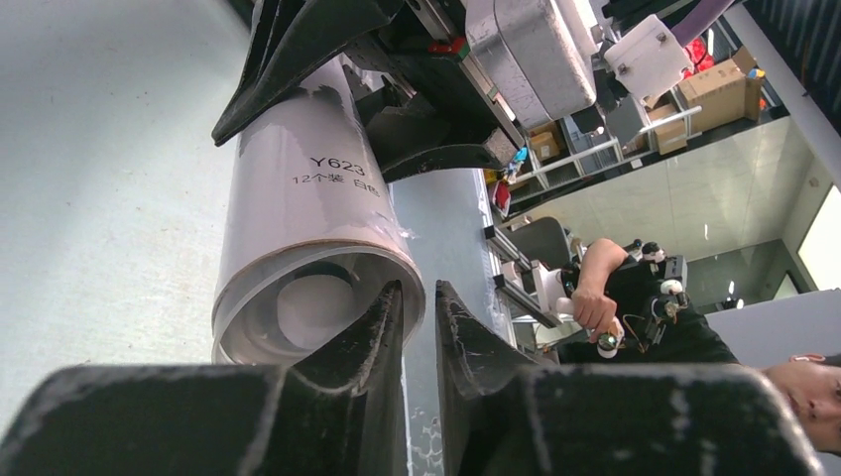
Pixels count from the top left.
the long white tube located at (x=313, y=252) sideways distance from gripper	3.0cm to the left.
